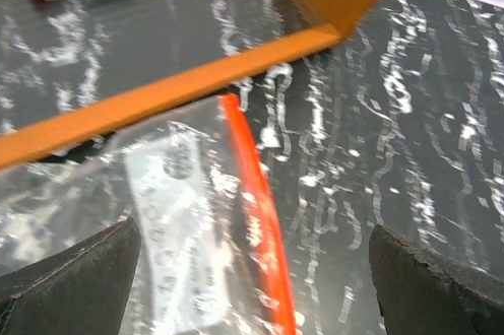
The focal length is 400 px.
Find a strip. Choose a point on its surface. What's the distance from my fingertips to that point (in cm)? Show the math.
Where the fingertips would meet: pixel (251, 235), depth ≈ 14.9 cm
Strip: pixel (268, 263), depth ≈ 25.8 cm
Forward = object depth − fingertip depth = 25.8 − 14.9 = 10.9 cm
Right of the fingertips ≈ 1.0 cm
Down from the fingertips ≈ 3.2 cm
Distance = √(forward² + right² + down²) = √(10.9² + 1.0² + 3.2²) = 11.4 cm
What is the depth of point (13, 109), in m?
0.27
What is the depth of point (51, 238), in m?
0.25
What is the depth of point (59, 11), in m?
0.31
